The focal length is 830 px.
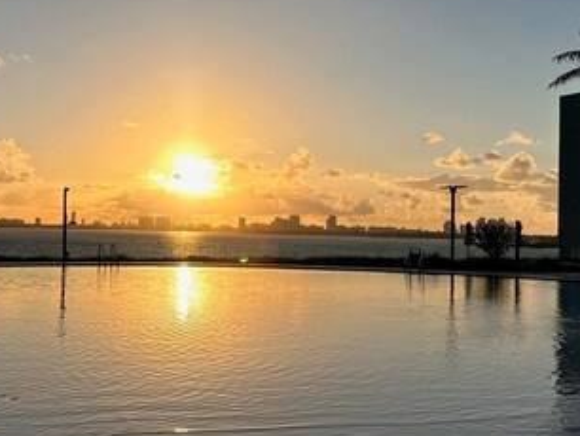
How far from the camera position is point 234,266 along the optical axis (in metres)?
45.5

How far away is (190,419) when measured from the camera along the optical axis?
942 cm

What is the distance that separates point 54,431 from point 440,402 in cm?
500

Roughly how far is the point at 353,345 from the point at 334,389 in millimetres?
4302

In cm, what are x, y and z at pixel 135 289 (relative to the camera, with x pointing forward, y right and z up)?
(2823, -536, -247)

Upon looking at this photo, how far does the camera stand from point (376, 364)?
13622 mm

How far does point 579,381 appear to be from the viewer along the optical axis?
12741 mm

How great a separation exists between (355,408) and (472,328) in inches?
369

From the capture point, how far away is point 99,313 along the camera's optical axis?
1985 cm

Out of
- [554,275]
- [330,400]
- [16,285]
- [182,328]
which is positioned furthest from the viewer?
[554,275]

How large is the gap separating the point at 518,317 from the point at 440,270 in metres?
21.4

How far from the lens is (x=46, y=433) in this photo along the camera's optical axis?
8573mm

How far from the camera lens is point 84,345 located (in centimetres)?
1454

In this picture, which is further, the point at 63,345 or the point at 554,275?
the point at 554,275

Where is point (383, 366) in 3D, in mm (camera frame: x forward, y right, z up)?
(13467, 1487, -2396)

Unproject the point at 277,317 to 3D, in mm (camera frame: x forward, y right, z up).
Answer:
(20295, -323, -2446)

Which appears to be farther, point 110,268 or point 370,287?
point 110,268

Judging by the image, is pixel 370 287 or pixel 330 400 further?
pixel 370 287

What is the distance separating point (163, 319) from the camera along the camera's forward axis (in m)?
19.1

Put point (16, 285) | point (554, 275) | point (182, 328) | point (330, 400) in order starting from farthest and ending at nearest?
1. point (554, 275)
2. point (16, 285)
3. point (182, 328)
4. point (330, 400)

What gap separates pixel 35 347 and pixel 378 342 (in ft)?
21.5

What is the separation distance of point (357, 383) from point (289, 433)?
3.07m

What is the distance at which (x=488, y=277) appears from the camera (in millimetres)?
38734
